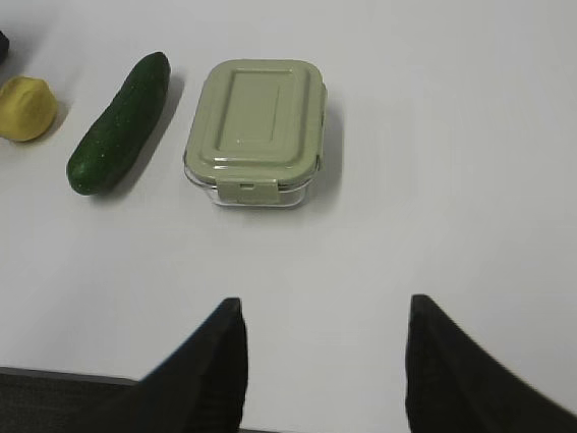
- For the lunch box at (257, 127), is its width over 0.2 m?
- No.
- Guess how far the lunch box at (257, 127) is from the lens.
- Roughly 0.391 m.
